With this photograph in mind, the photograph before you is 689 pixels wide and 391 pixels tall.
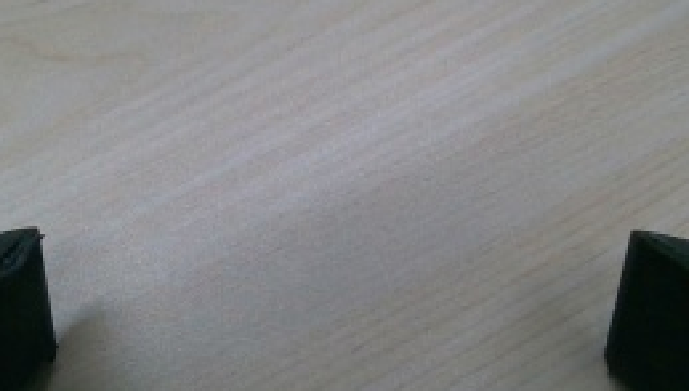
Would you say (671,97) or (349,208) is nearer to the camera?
(349,208)

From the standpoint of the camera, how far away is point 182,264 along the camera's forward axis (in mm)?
101

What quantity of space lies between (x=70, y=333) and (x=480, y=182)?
0.263 feet

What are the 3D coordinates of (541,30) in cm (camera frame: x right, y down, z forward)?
(4.3, -3.7, 13.6)

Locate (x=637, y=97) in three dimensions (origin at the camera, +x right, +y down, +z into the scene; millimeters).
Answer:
(61, -20, 129)

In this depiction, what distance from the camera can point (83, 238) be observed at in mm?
101

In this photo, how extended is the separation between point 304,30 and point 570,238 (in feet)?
0.229

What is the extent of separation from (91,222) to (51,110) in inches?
1.12

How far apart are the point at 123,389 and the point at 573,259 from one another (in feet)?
0.269

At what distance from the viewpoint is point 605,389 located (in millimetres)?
98

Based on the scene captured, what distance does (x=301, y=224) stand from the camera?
0.107 meters

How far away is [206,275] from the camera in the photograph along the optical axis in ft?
0.329

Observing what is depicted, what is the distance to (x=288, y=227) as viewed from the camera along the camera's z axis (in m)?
0.107

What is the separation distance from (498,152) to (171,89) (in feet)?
0.223

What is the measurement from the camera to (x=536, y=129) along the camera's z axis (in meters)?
0.123

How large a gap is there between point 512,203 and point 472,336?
1.10 inches

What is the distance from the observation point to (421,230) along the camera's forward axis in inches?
4.29

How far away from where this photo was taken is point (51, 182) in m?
0.106

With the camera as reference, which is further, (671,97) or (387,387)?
(671,97)

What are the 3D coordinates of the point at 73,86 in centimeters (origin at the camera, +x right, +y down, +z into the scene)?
(-5.7, -2.3, 11.7)

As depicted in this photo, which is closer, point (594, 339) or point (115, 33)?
point (594, 339)
